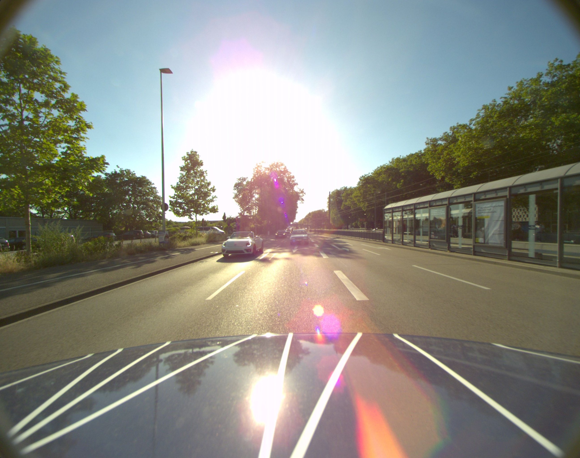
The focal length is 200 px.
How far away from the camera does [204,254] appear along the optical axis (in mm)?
12515

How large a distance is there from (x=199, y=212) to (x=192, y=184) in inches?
110

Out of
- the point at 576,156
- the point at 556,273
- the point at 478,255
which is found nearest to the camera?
the point at 556,273

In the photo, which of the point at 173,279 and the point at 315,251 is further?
the point at 315,251

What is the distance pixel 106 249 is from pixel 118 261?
1.35 meters

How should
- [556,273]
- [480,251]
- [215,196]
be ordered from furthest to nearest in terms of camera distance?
[215,196], [480,251], [556,273]

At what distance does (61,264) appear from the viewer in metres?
8.02

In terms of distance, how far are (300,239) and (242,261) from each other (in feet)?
32.9

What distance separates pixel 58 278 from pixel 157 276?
2.77 metres

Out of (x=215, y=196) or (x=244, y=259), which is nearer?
(x=244, y=259)

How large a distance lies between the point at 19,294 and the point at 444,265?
44.0ft

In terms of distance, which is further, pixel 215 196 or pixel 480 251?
pixel 215 196

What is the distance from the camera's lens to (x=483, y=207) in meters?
8.38

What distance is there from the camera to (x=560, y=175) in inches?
244

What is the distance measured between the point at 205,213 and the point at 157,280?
46.9 feet

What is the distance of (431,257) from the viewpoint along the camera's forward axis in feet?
33.1

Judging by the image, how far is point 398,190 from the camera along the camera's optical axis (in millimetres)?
47628

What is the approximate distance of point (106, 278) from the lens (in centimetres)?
668

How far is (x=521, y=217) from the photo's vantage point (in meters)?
49.9

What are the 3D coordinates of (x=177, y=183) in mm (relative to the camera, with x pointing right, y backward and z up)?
(-10434, -18653, 4385)

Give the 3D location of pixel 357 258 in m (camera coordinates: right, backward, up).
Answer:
(3.44, -10.60, -1.41)

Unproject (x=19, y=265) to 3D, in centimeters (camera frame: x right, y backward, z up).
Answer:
(-927, -696, -115)

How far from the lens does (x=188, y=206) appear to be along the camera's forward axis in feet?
61.9
